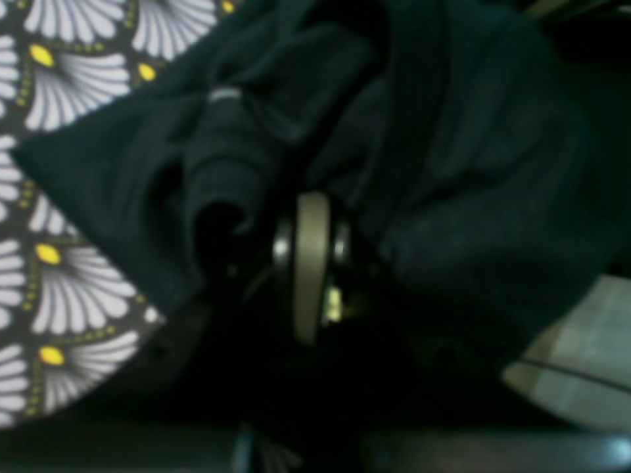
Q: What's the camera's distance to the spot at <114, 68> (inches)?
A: Somewhere near 3.5 inches.
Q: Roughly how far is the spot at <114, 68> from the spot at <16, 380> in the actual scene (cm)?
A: 7.9 centimetres or so.
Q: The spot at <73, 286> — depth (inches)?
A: Roughly 3.3 inches from the viewpoint.
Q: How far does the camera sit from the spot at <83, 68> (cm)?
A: 8.5 centimetres, roughly.
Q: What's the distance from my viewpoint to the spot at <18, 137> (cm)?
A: It's roughly 8.0 centimetres from the lens.
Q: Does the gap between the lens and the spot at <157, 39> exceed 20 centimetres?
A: No
